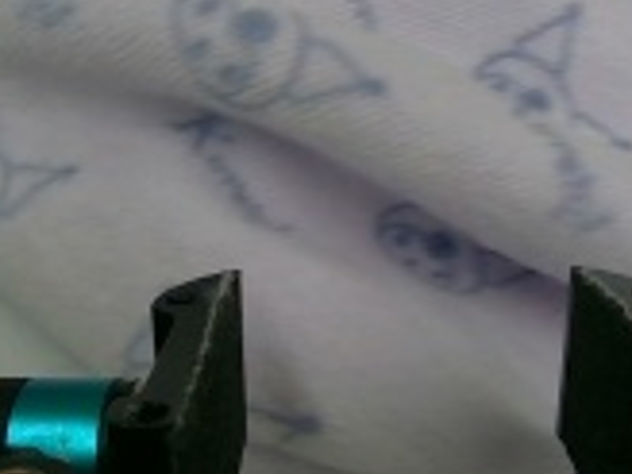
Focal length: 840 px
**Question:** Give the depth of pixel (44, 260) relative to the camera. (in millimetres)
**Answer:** 125 millimetres

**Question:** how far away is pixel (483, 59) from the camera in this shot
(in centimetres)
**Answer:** 16.8 centimetres

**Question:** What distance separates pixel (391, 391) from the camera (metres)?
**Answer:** 0.120 metres

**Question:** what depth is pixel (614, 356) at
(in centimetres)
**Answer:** 8.8 centimetres

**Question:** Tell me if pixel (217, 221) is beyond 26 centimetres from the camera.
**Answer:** nope

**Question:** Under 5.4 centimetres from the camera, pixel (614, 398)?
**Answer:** nope

